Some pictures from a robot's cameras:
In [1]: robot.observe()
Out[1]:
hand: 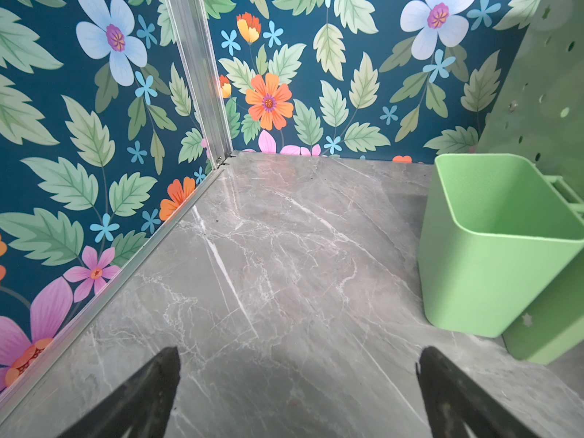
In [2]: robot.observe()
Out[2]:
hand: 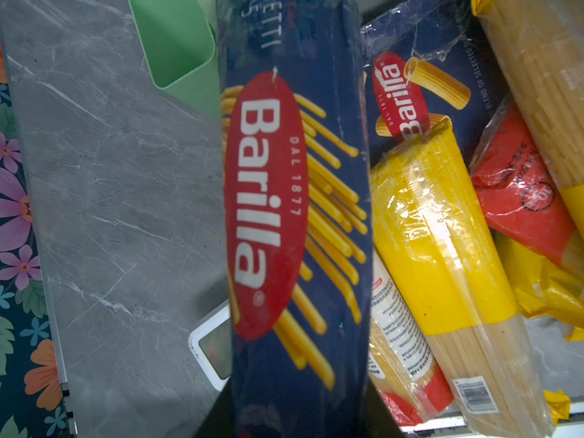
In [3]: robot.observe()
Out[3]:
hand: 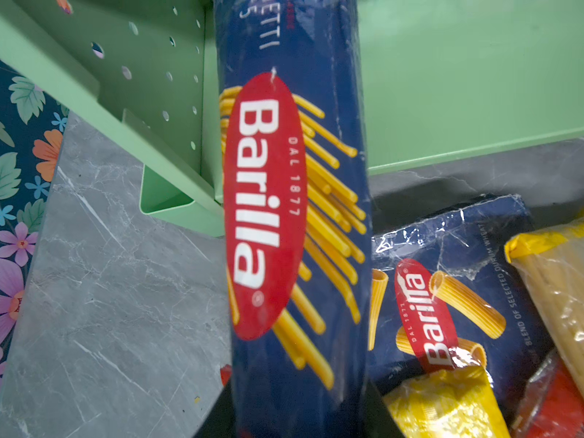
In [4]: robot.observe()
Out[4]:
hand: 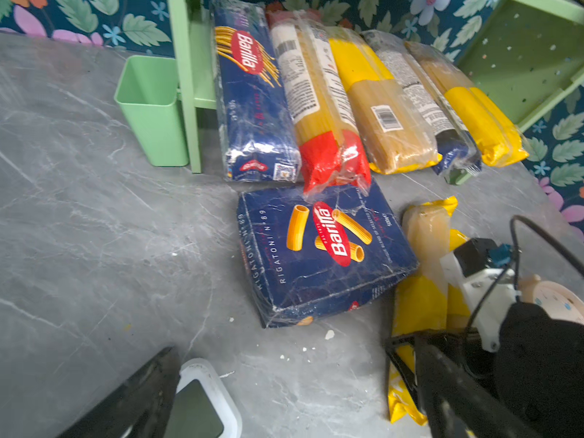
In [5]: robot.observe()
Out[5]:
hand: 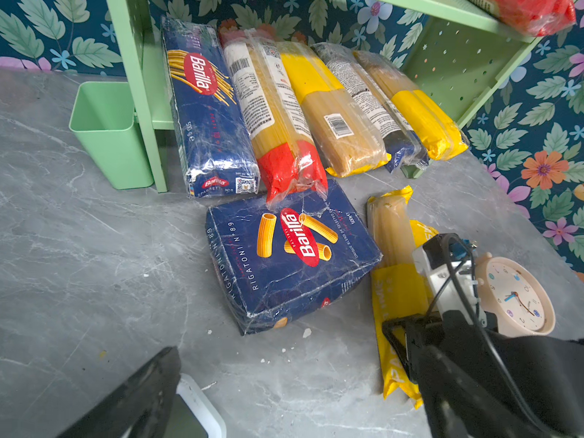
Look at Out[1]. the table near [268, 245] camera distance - 10.9 inches.
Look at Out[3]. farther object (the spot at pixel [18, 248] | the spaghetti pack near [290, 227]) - The spot at pixel [18, 248].
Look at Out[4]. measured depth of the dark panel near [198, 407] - 7.9 inches.
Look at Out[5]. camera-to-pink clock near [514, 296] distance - 15.5 inches.
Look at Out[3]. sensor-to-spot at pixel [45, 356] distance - 12.3 inches.
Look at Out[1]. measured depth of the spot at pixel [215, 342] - 7.9 inches.
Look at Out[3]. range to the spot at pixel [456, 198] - 10.3 inches.
